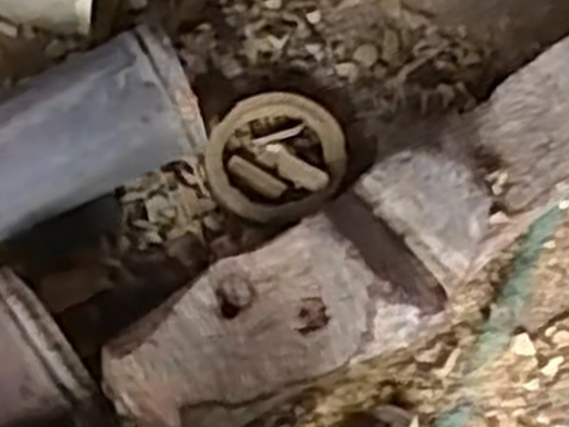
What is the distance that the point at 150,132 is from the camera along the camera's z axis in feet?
1.813

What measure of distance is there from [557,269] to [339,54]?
17.9 cm

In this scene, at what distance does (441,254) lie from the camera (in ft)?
1.815

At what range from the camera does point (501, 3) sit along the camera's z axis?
65.3cm

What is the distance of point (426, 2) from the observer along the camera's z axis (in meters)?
0.651

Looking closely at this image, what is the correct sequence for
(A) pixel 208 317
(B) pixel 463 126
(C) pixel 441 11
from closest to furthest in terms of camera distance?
(A) pixel 208 317
(B) pixel 463 126
(C) pixel 441 11

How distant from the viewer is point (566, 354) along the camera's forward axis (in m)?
0.573

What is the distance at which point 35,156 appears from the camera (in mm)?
540

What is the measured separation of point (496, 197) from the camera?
1.827ft

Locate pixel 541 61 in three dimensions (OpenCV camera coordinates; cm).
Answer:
(14.0, -8.3, 58.7)

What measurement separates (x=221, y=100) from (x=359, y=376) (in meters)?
0.178

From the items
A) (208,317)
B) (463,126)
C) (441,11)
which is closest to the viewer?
(208,317)

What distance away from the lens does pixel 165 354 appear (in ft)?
1.699

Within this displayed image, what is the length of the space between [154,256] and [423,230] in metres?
0.149

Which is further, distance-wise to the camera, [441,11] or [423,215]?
[441,11]

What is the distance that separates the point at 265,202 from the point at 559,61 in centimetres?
17.7

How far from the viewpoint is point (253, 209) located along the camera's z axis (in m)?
0.584

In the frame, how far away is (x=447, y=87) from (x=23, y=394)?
298mm

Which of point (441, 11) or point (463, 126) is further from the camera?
point (441, 11)

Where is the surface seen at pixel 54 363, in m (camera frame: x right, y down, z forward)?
(-0.110, 0.072, 0.504)

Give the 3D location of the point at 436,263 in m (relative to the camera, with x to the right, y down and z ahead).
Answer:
(0.079, 0.026, 0.556)
